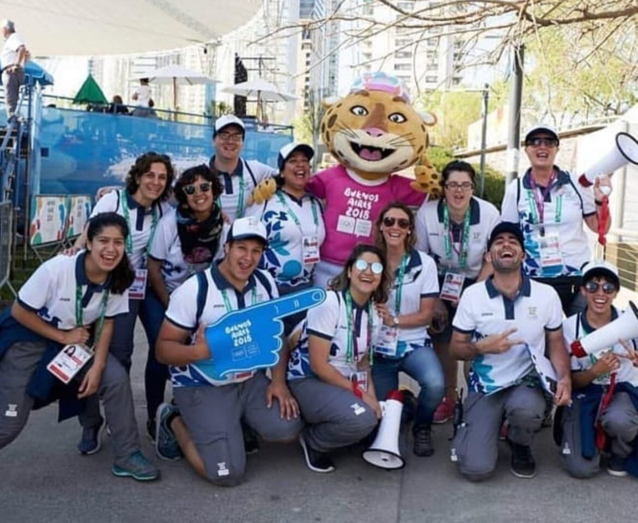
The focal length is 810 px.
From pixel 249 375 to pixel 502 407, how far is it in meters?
1.35

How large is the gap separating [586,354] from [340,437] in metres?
1.34

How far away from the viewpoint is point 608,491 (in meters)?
4.07

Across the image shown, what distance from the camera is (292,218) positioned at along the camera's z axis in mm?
4797

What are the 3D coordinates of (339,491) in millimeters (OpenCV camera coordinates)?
(104, 1138, 4027)

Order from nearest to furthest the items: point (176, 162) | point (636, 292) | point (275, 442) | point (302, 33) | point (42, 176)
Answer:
point (275, 442), point (302, 33), point (636, 292), point (42, 176), point (176, 162)

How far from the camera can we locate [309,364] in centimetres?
431

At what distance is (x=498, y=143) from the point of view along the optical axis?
3114 cm

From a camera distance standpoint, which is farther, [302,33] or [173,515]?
[302,33]

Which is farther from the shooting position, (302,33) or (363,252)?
(302,33)

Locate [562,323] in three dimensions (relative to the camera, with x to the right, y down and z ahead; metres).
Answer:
(1.31, 0.34, 4.38)

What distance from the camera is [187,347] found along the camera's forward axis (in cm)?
402

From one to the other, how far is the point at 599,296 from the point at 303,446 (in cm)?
176

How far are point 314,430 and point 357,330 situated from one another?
1.88 feet

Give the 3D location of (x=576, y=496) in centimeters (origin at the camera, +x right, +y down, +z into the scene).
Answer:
(127, 115, 400)

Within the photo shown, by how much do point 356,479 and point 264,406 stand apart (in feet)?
1.99

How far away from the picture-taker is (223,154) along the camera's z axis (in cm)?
488

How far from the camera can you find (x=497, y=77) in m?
6.69

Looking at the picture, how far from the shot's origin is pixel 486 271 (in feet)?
15.6

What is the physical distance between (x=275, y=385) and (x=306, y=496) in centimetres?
63

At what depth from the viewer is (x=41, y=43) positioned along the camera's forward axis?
23.0 meters

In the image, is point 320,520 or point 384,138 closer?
point 320,520

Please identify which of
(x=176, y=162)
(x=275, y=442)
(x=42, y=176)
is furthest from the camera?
(x=176, y=162)
